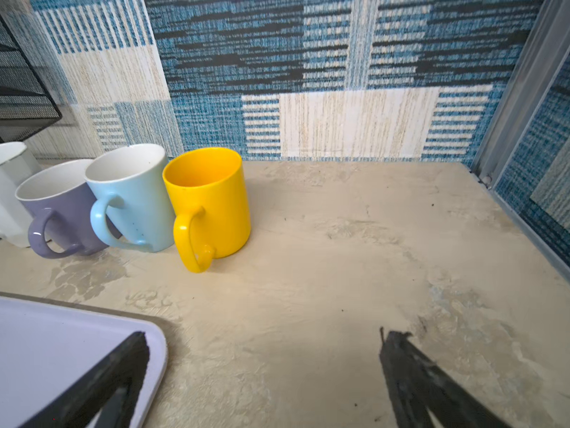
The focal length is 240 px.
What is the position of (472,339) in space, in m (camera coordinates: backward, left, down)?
(-0.210, -0.152, 0.096)

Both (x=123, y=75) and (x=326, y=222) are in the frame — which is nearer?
(x=326, y=222)

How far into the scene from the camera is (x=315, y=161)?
444 mm

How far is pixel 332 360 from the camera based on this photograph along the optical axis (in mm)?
197

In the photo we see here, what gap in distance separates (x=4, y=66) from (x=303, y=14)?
590 millimetres

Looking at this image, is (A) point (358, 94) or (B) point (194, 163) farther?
(A) point (358, 94)

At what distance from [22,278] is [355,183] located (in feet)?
1.489

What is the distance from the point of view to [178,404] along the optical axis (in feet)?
0.567

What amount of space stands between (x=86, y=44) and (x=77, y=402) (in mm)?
570

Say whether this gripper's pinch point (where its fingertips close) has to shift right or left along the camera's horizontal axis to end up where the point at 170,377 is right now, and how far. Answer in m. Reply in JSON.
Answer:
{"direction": "left", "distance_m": 0.083}

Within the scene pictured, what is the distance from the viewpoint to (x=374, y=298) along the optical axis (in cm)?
23.9

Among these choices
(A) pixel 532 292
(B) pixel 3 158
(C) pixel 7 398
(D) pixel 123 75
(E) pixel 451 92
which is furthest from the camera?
(D) pixel 123 75

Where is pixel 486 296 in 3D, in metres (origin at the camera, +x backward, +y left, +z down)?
(-0.239, -0.185, 0.071)

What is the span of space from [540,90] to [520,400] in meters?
0.374

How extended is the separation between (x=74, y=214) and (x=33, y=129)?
337 mm

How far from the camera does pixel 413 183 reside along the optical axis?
1.250 feet

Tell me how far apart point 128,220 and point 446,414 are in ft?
0.907

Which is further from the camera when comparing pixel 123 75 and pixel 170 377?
pixel 123 75

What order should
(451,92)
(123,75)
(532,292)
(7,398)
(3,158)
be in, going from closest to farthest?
(7,398) < (532,292) < (3,158) < (451,92) < (123,75)

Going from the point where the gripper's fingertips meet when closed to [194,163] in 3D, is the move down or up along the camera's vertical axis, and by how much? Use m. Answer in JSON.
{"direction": "up", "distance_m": 0.104}

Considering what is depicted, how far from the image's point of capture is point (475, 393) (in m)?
0.182

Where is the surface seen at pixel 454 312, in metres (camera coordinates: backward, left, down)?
(-0.227, -0.149, 0.082)

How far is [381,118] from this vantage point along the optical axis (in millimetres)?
427

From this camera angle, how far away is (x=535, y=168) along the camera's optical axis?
36.8cm

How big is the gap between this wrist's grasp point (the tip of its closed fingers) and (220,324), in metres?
0.142

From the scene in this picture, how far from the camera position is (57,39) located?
0.401 metres

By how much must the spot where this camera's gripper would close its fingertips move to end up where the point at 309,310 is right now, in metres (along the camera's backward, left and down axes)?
(-0.134, -0.030, 0.035)
